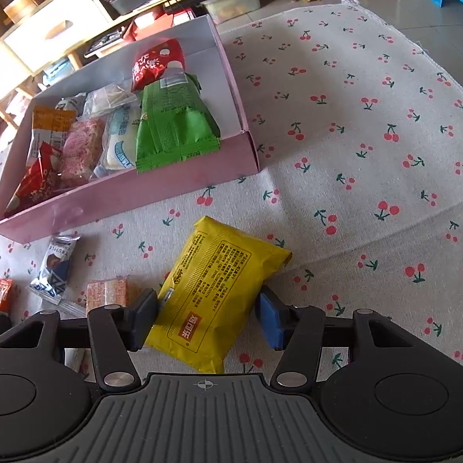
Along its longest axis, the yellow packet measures sixty-seven millimetres.
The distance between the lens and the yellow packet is one hundred twenty-eight millimetres.
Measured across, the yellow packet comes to forty-two millimetres.
